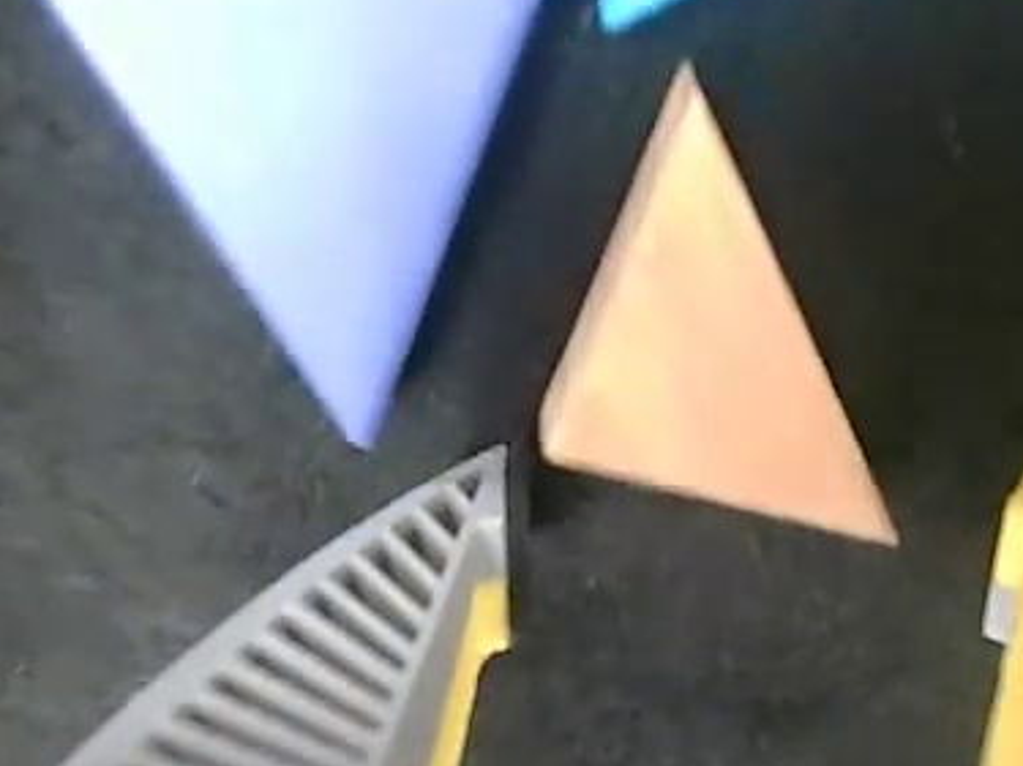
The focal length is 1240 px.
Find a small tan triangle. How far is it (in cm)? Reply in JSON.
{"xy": [691, 342], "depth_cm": 10.7}
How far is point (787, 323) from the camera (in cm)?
10.7
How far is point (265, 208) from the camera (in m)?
0.09
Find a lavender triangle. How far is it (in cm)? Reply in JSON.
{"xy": [339, 66], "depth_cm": 8.8}
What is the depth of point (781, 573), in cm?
12.4
